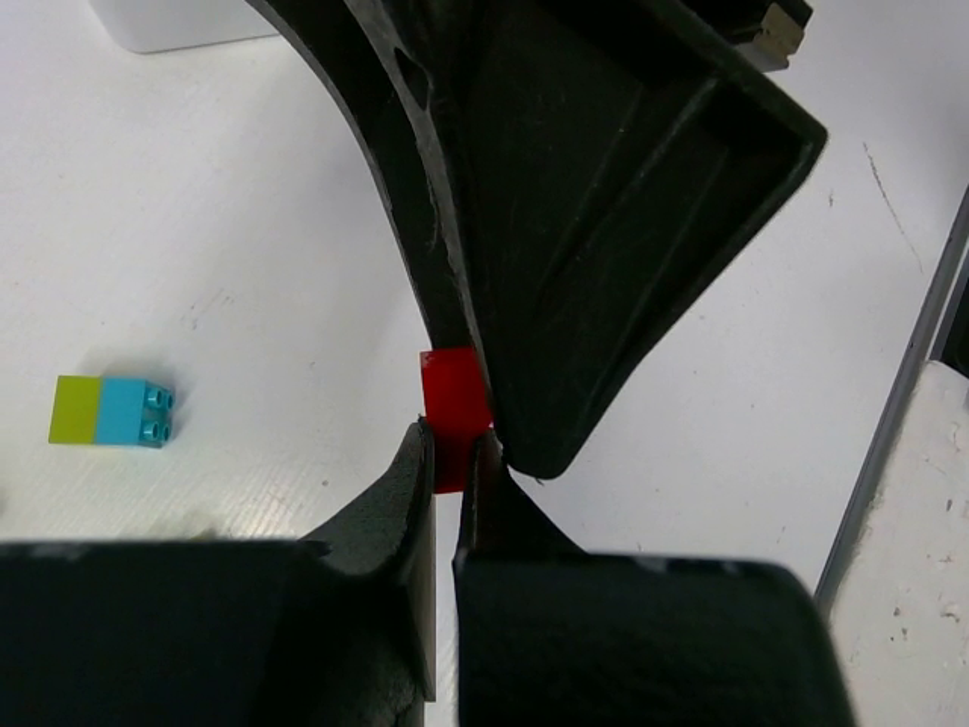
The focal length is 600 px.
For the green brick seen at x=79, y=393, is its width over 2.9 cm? no
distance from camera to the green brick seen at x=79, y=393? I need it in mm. 271 mm
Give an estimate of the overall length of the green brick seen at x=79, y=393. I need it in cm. 3.0 cm
